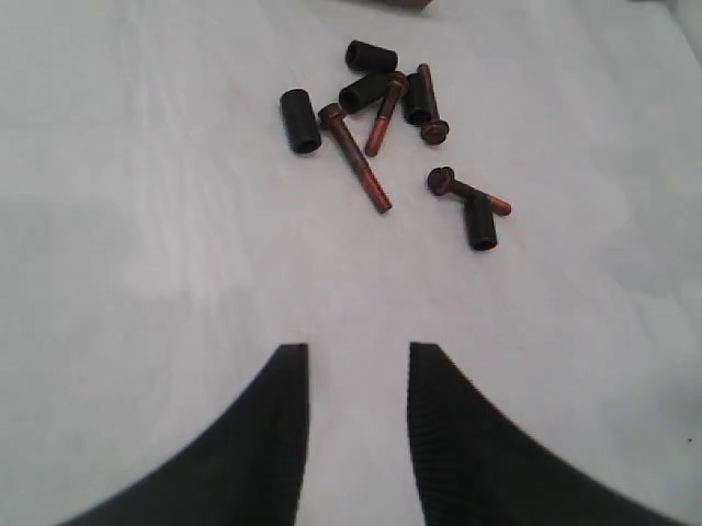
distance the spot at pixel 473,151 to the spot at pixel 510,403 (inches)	7.6
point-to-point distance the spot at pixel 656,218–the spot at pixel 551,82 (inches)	6.7
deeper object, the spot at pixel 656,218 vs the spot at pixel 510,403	spot at pixel 656,218
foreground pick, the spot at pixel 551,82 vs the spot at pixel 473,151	spot at pixel 473,151
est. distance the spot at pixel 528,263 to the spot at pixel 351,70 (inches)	7.5
